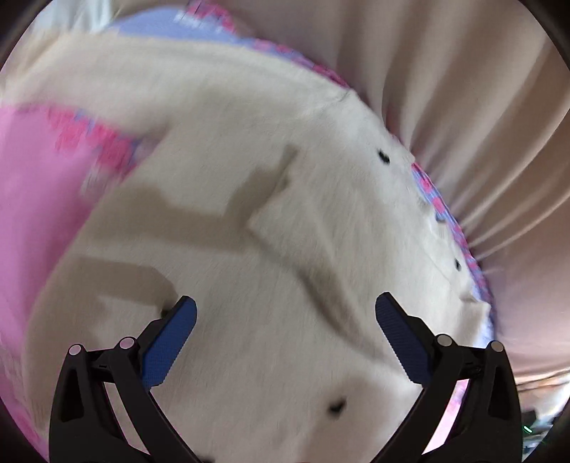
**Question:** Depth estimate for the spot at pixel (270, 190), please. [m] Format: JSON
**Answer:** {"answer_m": 0.190}

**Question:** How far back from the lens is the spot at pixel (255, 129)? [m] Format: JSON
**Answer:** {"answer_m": 0.199}

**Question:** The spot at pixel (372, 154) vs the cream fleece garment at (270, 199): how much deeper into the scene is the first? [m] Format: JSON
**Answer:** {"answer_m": 0.085}

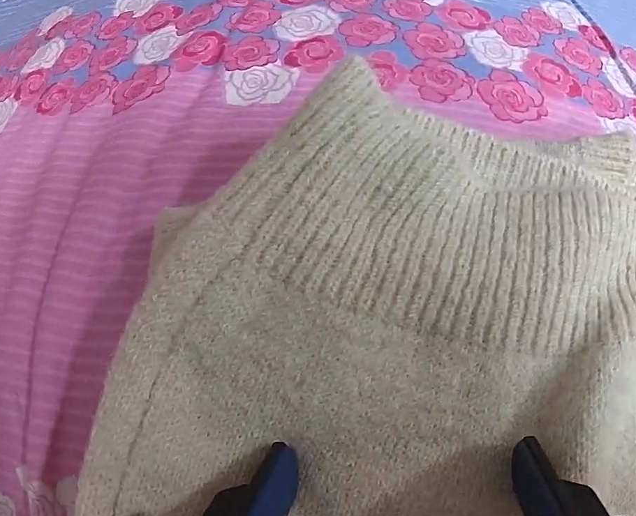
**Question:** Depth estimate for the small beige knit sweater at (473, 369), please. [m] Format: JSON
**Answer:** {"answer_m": 0.117}

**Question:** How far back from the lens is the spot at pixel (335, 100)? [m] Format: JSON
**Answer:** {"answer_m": 0.156}

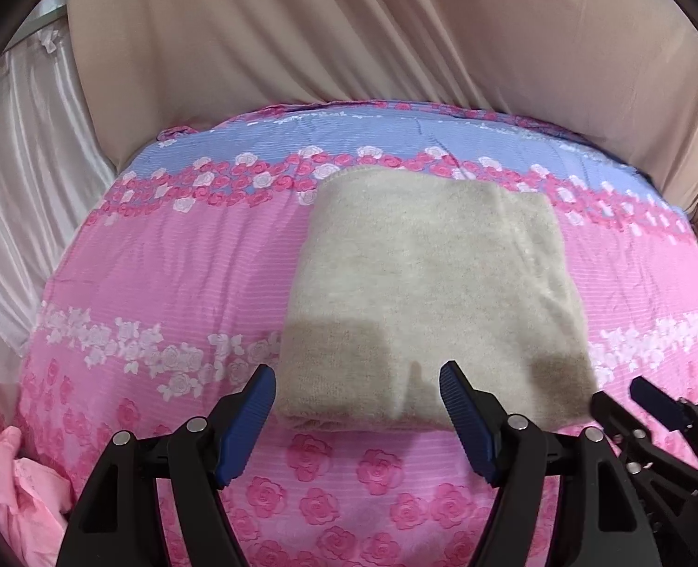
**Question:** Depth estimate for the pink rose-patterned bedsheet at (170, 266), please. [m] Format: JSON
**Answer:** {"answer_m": 0.279}

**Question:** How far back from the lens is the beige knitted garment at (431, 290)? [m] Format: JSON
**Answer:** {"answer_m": 0.208}

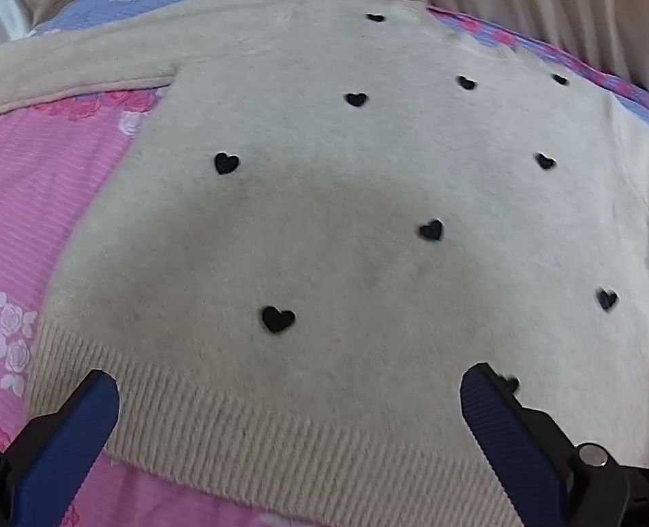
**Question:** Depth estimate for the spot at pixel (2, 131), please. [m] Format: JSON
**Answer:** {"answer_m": 0.326}

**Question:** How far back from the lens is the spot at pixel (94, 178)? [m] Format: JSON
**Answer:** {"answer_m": 0.301}

